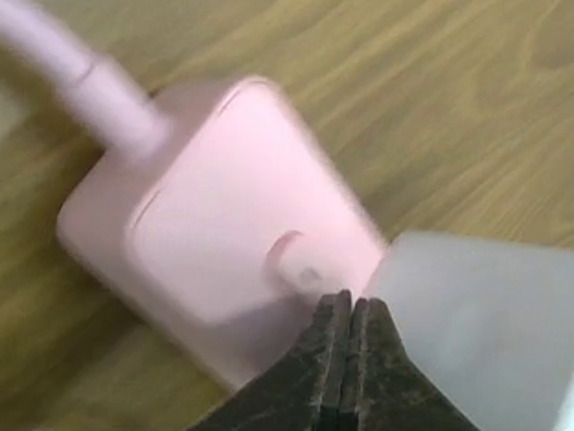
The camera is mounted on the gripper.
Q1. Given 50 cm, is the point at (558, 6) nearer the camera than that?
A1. yep

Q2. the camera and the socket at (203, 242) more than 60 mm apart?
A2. yep

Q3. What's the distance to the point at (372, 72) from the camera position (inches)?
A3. 7.5 in from the camera.

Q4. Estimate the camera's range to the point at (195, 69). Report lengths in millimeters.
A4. It's 158 mm away.

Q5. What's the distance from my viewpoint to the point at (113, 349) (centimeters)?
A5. That's 15.9 cm.

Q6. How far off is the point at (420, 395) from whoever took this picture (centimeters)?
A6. About 9.1 cm from the camera.

